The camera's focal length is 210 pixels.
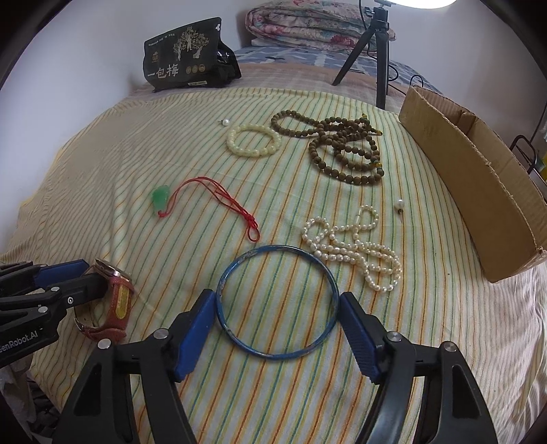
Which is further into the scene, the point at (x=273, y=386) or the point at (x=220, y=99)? the point at (x=220, y=99)
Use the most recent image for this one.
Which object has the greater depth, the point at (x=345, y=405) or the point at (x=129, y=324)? the point at (x=129, y=324)
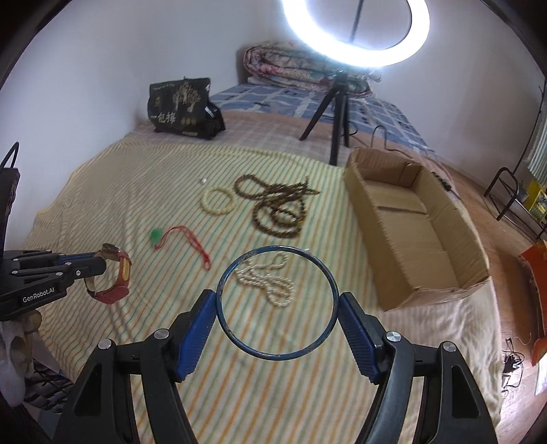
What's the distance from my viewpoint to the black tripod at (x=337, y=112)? ~0.341 m
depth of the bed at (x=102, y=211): ~0.276 m
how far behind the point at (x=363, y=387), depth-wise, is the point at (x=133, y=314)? ~0.031 m
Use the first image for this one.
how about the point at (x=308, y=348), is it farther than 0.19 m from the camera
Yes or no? no
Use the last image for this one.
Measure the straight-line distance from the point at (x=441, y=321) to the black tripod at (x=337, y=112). ~0.391 m
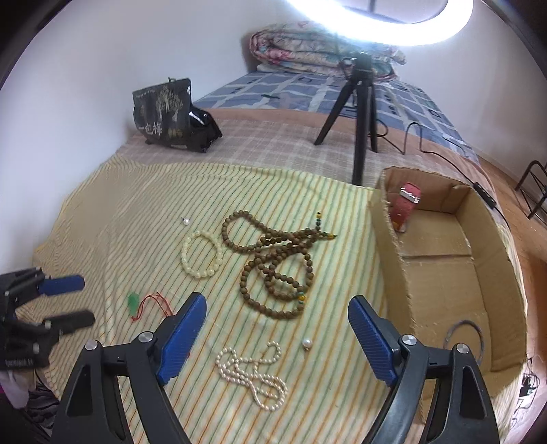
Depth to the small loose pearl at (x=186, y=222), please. ~0.260 m
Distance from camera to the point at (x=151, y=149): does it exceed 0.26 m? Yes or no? yes
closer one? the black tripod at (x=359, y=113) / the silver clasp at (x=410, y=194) the silver clasp
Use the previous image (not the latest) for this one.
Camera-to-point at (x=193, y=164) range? ~0.360 m
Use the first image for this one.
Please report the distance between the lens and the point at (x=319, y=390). ~0.089 m
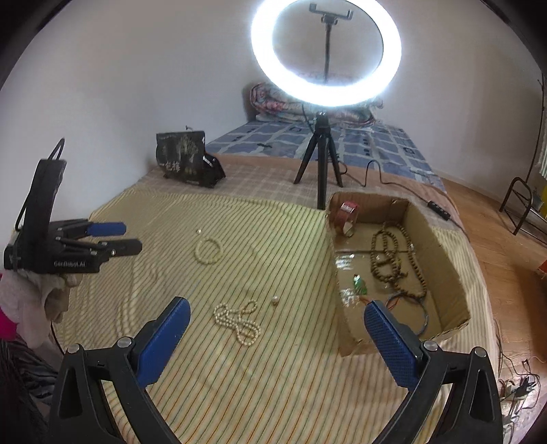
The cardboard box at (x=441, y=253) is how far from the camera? ~0.242 m
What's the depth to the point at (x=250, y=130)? ~1.015 m
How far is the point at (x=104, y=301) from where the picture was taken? ~0.267 m
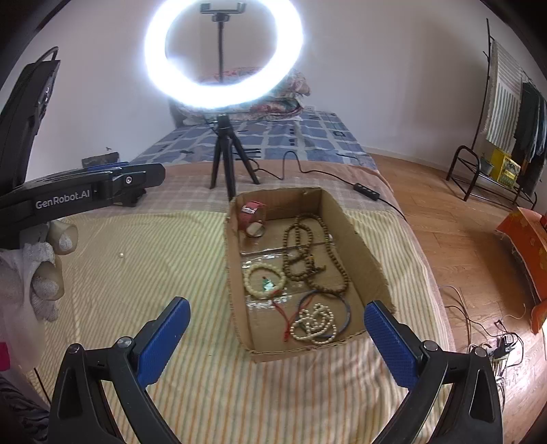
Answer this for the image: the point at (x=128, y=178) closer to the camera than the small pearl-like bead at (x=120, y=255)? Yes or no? yes
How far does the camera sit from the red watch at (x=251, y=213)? ~0.319 m
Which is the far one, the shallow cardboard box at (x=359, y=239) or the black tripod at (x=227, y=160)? the black tripod
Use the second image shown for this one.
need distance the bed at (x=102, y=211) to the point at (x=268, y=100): ~0.714 m
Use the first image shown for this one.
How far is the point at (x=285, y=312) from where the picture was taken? ~0.113 m
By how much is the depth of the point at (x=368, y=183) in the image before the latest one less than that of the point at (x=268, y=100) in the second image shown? 0.195 m
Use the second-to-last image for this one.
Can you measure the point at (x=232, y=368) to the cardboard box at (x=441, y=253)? ~0.329 m
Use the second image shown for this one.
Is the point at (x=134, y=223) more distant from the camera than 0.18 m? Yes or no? yes
